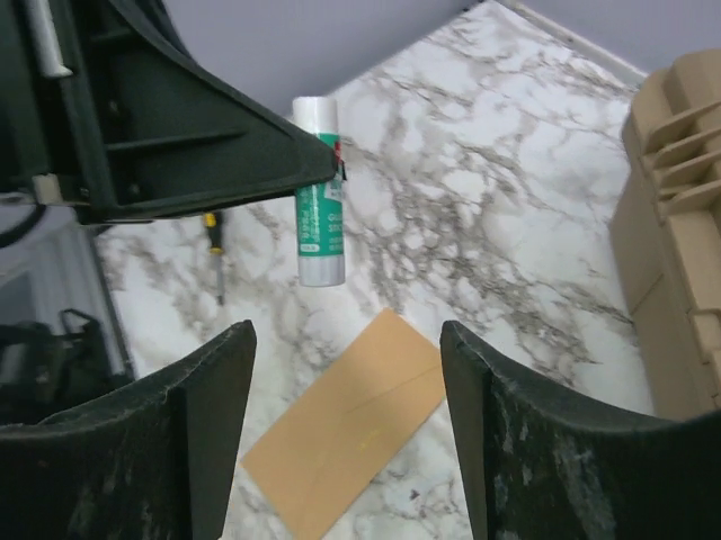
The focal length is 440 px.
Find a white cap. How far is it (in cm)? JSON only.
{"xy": [313, 113], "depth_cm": 16.6}
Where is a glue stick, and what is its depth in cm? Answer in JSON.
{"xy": [319, 203], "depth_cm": 17.0}
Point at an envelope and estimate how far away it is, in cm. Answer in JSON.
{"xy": [323, 450], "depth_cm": 43.0}
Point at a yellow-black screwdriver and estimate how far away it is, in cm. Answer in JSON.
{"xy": [216, 227], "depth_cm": 57.8}
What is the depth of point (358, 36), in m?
0.673
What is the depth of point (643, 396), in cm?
39.4
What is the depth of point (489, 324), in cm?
45.4
